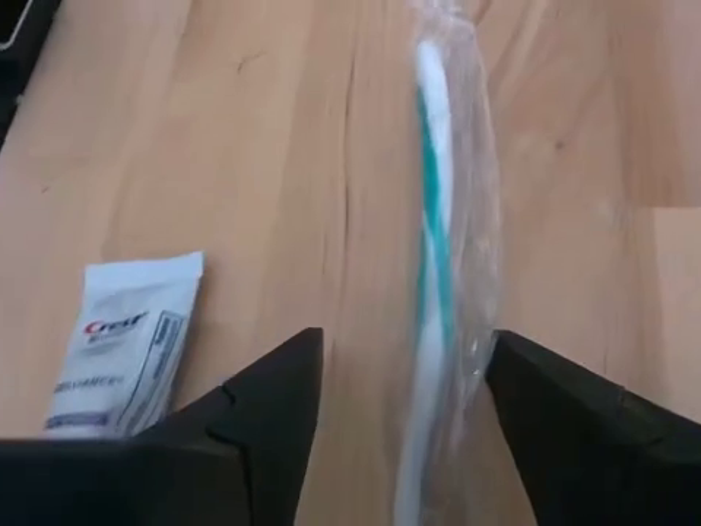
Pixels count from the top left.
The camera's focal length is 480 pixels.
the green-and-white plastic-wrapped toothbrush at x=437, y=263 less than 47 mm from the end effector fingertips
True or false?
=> True.
